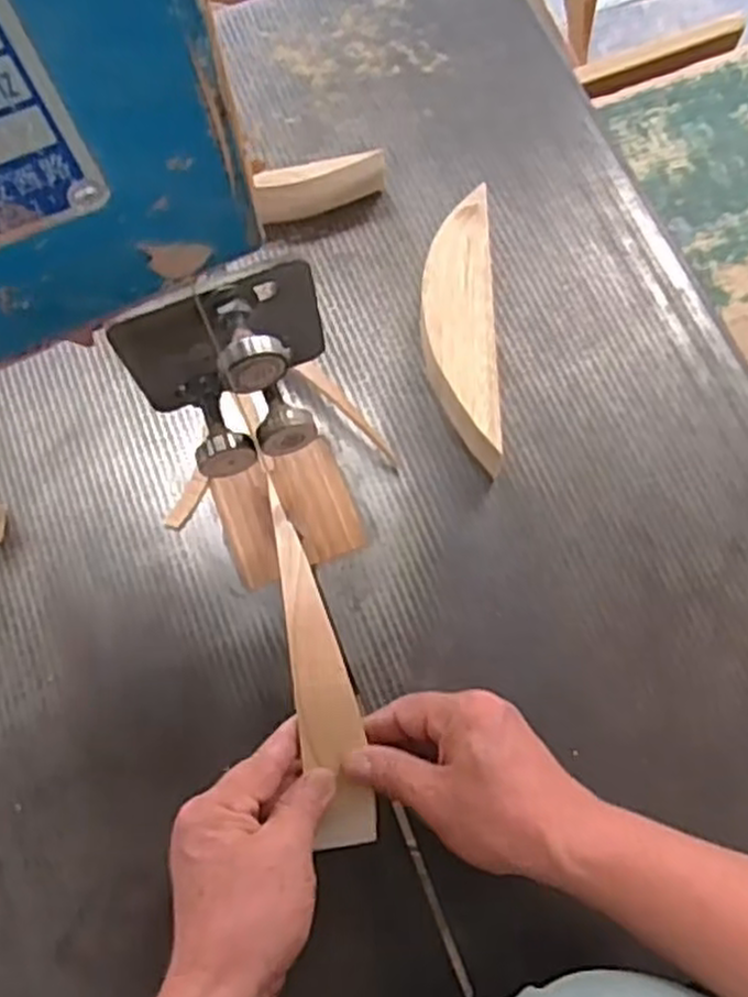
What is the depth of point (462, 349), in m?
0.544
